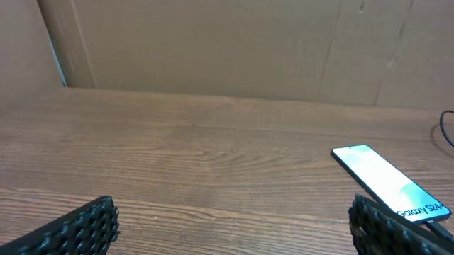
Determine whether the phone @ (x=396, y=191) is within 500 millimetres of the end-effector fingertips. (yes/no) Yes.
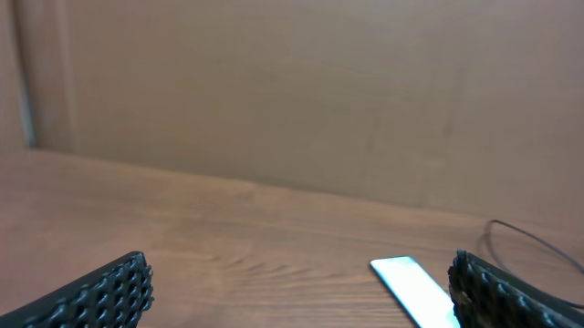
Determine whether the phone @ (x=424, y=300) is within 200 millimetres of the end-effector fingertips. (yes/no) No.
